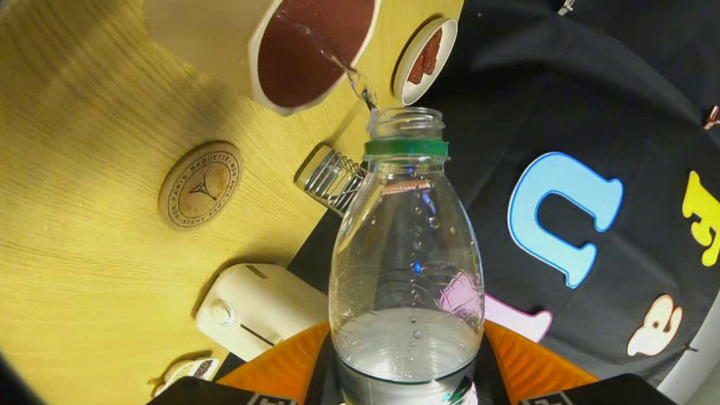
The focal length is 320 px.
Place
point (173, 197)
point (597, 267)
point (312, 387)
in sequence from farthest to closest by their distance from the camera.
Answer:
1. point (597, 267)
2. point (173, 197)
3. point (312, 387)

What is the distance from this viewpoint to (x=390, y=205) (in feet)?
0.342

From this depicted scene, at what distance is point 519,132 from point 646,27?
636mm

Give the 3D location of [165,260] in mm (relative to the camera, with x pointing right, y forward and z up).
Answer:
(-182, 254, -62)

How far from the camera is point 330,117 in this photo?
1.371ft

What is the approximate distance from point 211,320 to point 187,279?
0.223 feet

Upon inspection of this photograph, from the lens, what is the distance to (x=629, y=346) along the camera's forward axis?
574 millimetres

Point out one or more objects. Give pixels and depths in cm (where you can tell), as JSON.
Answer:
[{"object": "bottle", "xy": [407, 283], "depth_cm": 9.9}, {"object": "thin stream", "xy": [352, 74]}, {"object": "small white dish", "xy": [424, 60]}, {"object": "round wooden coaster", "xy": [200, 185], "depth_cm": 24.7}, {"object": "wooden worktop", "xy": [69, 116]}, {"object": "cup", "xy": [265, 23], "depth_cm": 8.8}]

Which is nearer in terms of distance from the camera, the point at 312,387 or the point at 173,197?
the point at 312,387

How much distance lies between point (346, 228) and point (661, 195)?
1.022m

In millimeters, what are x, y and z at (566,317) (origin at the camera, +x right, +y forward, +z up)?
(484, 612, -332)

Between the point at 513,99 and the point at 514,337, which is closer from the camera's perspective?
the point at 514,337

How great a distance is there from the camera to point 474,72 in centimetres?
73.1

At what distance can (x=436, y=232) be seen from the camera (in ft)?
0.330

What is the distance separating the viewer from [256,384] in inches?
3.42

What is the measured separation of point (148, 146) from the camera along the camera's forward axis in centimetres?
18.2

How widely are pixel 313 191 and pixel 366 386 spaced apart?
0.336 metres

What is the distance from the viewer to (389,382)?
0.316 feet
